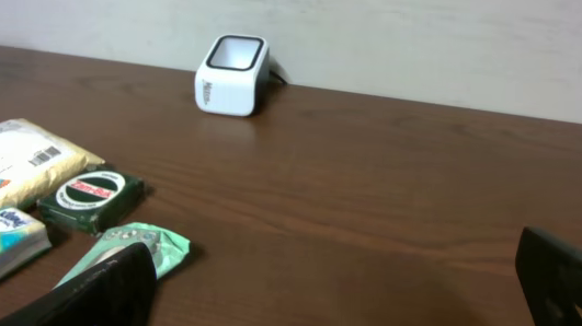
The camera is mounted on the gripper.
If someone slid the mint packet at pixel (x=168, y=244) farther out on the gripper's same side, would it move left or right as seen by the camera?
1: left
2: right
Answer: 1
Would it be wrong to say the mint packet at pixel (x=168, y=244) is in the left half of the picture?
1: no
2: yes
Answer: 1
